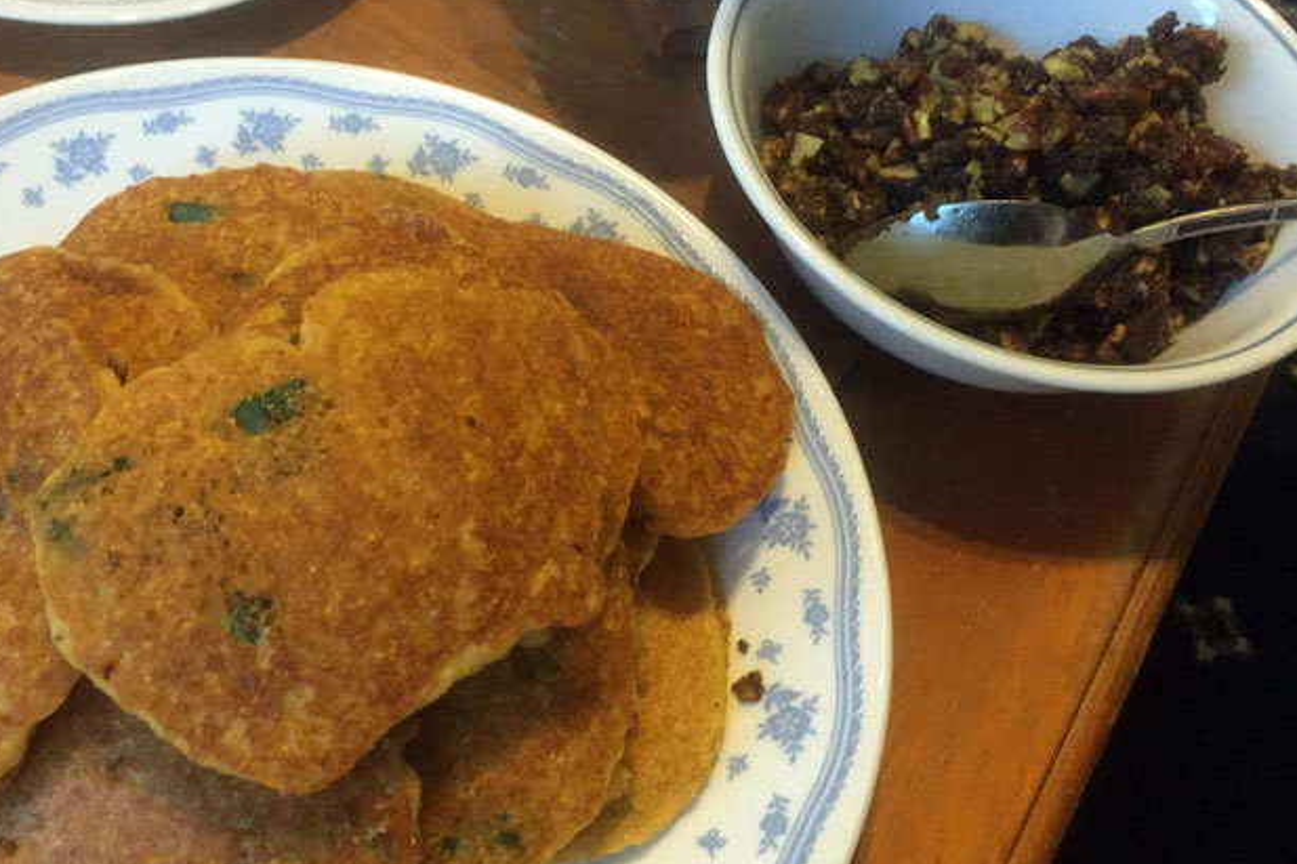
### What distance is there between the point at 1018,289 and the pancake with green herb fleck at 337,518 (inches)? Answer in JSON.
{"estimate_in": 7}

### Range to the pancake with green herb fleck at 337,518 (inches)? Answer in JSON.
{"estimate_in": 12}

### Tell me how far into the scene the point at 1018,289 sits, measured from the camera. (in inches) Answer in JSON.
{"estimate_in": 15}

### How far is the point at 139,759 away from the point at 843,169 (inches)? Answer in JSON.
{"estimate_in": 9}

### Does the camera see the point at 843,169 from a shorter distance than the point at 158,839? Answer in JSON.
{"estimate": false}

### Range to the point at 139,759 (inches)? Answer in JSON.
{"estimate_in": 12}

